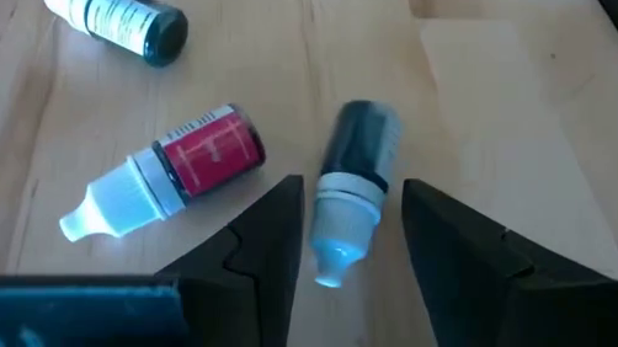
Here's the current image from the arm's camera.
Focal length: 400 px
In the camera view, which way is the red bottle at [192, 161] from the pale cap at [345, 220]: left or right?
[a] right
[b] left
[b] left
Gripper should avoid the red bottle at [192, 161]. Up or down in the image?
[a] up
[b] down
[b] down
Image-space vertical direction of the pale cap at [345, 220] relative to the red bottle at [192, 161]: up or down?
[a] down
[b] up
[a] down
